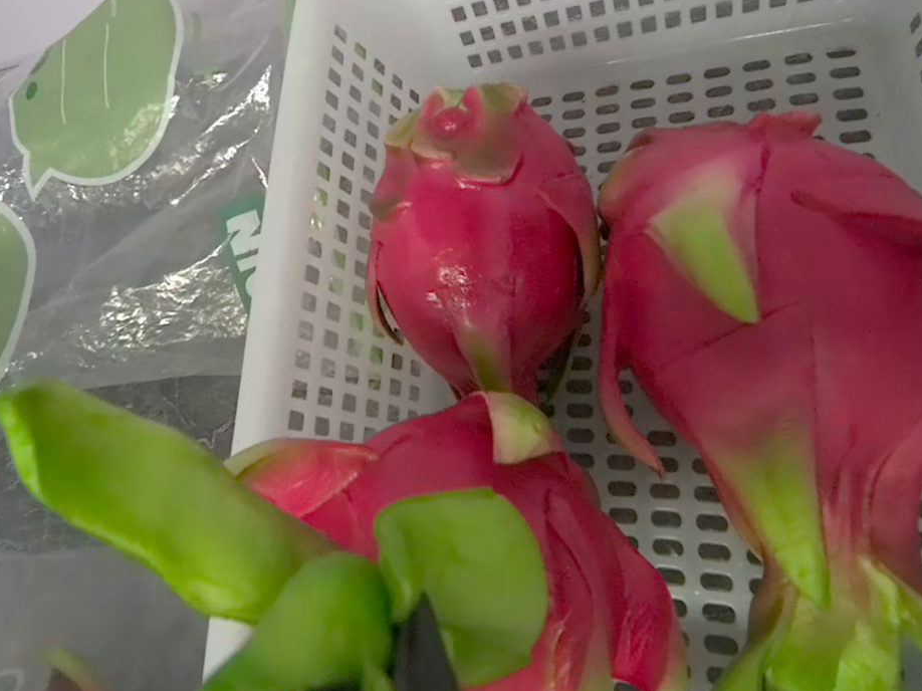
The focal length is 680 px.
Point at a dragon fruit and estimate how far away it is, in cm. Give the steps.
Pixel: (481, 264)
Edge pixels: (374, 231), (599, 248)
Size in the image = sqrt((599 - 374)^2 + (248 - 231)^2) = 226 px
Physical size ≈ 7.7 cm
Depth = focal length * physical size / size in the image = 680 * 7.7 / 226 = 23.2 cm
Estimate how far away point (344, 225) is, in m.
0.28
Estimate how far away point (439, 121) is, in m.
0.24
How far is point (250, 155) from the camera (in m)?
0.30
